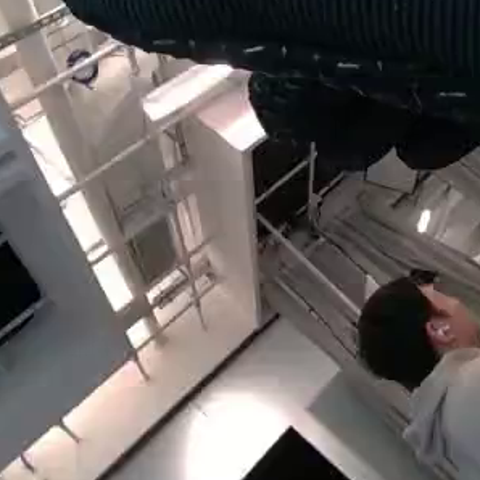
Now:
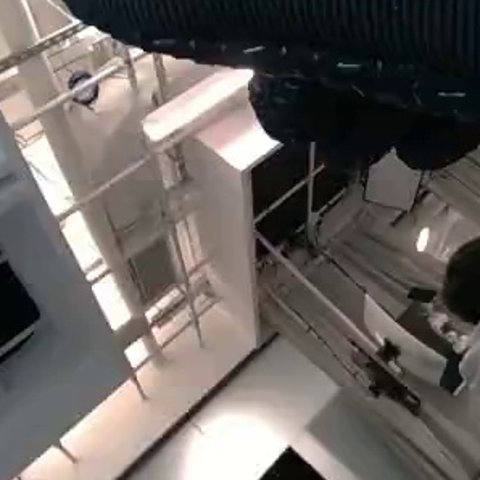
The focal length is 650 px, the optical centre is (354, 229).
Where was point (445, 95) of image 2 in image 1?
on the gripper
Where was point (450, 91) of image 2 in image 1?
on the gripper
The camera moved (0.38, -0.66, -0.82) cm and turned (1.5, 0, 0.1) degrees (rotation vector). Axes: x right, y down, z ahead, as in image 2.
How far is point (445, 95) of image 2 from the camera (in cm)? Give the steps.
In image 1: it moves with the camera, so can't triangulate
Estimated depth ≈ 7.1 cm
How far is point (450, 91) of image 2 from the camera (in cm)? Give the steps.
In image 1: it moves with the camera, so can't triangulate
Estimated depth ≈ 7.0 cm
